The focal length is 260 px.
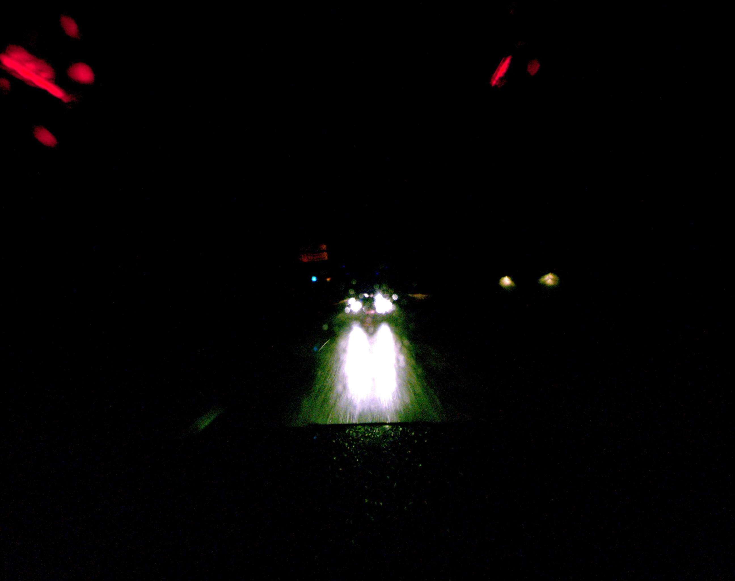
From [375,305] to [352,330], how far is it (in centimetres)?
289

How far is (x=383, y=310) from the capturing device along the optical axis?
14.6 metres

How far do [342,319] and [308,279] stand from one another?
39612mm

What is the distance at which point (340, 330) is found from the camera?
1131 centimetres

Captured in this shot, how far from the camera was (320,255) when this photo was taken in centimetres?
1676

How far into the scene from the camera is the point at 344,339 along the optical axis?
29.7ft

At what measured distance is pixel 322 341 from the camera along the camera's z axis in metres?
8.87

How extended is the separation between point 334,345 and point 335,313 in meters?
11.1

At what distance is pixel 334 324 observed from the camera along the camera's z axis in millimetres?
13519

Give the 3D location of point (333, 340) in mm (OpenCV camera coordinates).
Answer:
(-1235, 1649, 8997)

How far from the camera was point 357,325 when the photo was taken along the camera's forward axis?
13151 mm

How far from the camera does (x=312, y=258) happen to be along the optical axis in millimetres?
16761

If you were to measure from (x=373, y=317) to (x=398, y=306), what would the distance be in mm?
10354

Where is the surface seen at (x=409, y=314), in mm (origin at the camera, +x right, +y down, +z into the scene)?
(2773, 1427, 17725)

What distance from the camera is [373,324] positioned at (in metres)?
12.9

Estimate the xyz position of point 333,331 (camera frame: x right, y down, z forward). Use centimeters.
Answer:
(-153, 165, 1118)
